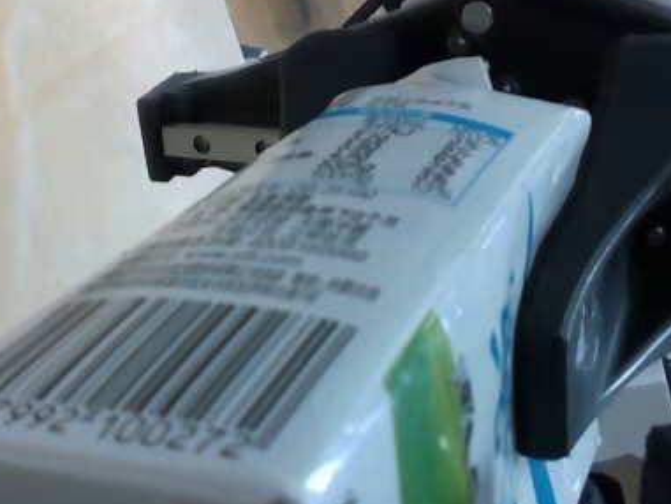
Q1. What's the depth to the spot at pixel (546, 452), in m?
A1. about 0.125m

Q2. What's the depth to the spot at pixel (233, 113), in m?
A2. about 0.213m

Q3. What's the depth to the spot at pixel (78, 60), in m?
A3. about 0.520m

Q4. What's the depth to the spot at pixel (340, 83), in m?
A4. about 0.189m

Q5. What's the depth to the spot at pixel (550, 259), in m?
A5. about 0.130m

